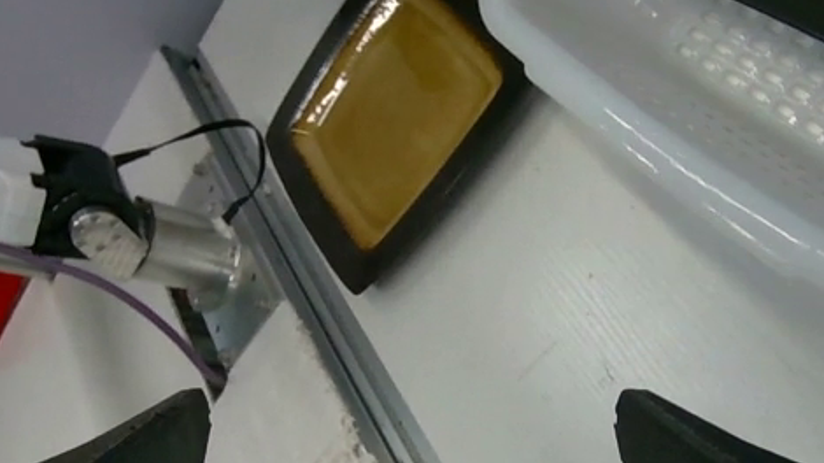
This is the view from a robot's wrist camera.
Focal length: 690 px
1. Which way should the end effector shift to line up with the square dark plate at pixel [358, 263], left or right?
Left.
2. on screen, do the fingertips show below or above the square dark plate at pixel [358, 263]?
Below.
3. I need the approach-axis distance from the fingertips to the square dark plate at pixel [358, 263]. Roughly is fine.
10 inches.
